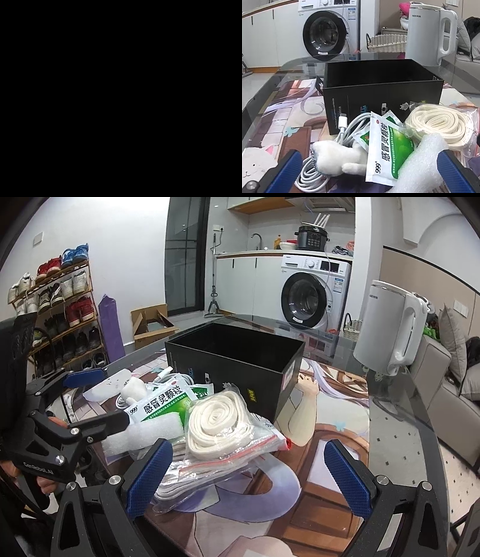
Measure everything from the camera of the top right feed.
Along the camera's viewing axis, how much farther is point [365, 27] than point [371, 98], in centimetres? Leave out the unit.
116.8
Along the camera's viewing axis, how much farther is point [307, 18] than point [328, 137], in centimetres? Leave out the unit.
114.6
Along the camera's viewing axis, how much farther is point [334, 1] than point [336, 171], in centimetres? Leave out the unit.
112.1
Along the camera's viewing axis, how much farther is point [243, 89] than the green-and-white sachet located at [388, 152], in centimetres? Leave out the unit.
133.3
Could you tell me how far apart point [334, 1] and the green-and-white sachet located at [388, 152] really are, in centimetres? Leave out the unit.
146.4
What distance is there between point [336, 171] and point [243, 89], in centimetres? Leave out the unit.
190.2
